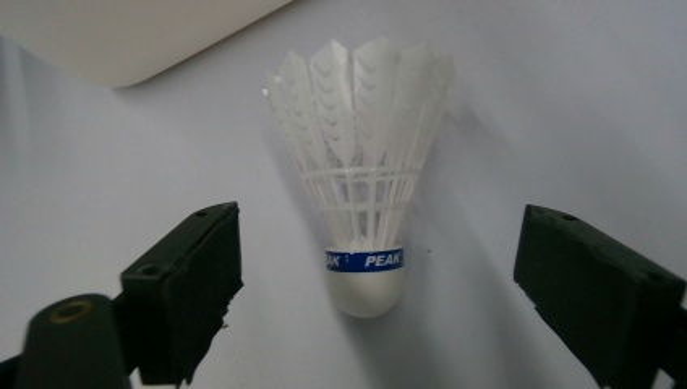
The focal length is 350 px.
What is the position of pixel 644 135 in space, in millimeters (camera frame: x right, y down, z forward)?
(110, -22, 128)

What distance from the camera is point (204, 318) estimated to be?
0.240 feet

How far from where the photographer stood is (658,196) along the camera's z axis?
4.77 inches

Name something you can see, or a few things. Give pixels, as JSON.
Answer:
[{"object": "white feather shuttlecock", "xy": [365, 187]}]

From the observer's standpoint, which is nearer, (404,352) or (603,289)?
(603,289)

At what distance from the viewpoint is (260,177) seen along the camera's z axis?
6.03 inches

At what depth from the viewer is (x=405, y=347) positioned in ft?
0.40

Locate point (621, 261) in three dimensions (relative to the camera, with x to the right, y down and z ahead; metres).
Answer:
(0.051, 0.012, 0.064)

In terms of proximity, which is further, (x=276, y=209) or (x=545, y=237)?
(x=276, y=209)

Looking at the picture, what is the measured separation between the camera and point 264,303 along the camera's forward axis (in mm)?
136

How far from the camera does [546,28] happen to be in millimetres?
147

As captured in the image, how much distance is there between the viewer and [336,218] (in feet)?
0.38

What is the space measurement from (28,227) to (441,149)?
198 mm

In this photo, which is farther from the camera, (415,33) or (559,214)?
(415,33)

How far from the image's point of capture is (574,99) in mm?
137

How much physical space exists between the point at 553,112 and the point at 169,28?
0.16 metres

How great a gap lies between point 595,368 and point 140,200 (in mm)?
174

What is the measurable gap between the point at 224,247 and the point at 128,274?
2.4 cm
